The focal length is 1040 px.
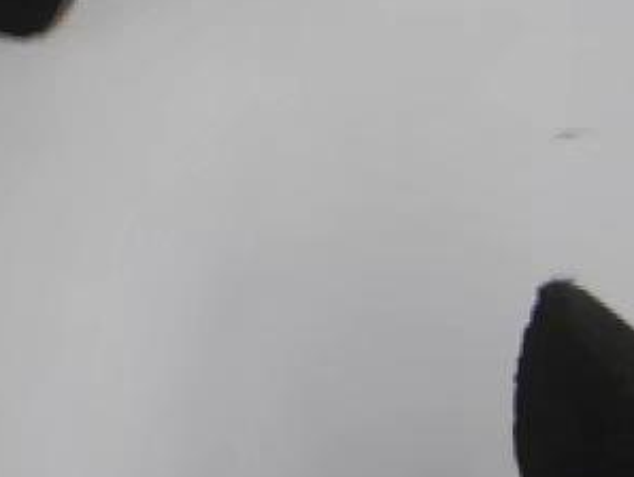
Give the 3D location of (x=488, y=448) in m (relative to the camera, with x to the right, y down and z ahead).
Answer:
(0.056, 0.068, 0.353)

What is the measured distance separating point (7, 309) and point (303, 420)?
0.354ft

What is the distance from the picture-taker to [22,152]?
1.271 ft

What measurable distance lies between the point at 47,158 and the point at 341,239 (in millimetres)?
114

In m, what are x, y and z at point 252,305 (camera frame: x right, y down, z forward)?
(-0.023, 0.023, 0.368)

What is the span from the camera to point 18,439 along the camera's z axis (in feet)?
1.105

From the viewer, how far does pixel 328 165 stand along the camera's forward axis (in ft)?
1.307

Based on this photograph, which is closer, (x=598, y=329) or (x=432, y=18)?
(x=598, y=329)

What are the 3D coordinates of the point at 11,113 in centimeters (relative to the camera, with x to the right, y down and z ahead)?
(-11.7, -4.8, 39.4)

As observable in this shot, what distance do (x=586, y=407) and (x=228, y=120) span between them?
312mm

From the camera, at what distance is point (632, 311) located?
38.3cm

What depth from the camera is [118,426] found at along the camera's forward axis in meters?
0.342

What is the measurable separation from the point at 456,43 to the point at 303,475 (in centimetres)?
19.2

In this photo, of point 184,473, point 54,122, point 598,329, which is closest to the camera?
point 598,329

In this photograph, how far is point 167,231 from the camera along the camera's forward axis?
0.378 metres

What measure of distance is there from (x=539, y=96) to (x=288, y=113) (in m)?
0.103

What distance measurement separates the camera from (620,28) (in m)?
0.446

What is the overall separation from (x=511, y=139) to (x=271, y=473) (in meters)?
0.163

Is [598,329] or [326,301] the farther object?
[326,301]

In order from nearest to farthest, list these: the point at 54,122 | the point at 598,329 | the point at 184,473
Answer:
the point at 598,329
the point at 184,473
the point at 54,122

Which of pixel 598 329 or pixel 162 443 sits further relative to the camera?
pixel 162 443

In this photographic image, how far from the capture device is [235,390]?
0.353m

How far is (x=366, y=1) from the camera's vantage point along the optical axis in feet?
1.443
